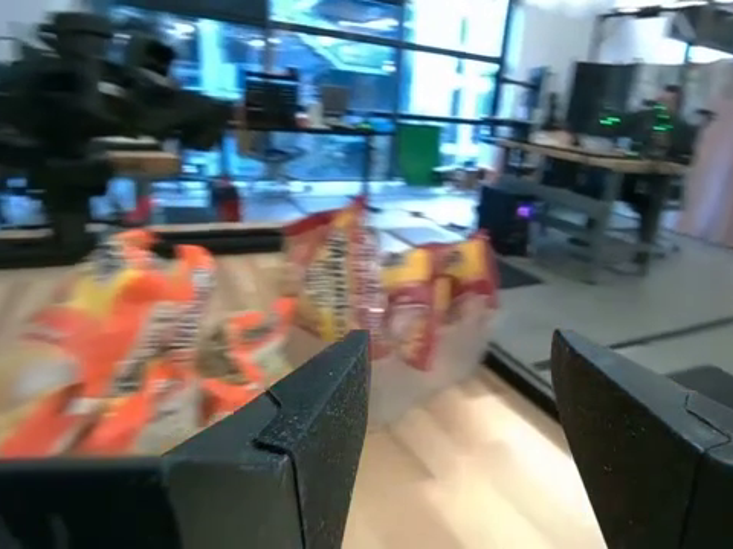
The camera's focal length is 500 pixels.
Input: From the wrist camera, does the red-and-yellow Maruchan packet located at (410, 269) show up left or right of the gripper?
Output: left
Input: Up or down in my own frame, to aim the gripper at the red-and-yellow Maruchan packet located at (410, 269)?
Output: down
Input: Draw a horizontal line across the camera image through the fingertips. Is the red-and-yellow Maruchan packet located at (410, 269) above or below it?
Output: above
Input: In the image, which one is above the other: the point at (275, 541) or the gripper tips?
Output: the gripper tips
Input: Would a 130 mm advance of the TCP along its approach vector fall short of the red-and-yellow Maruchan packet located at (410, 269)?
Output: yes
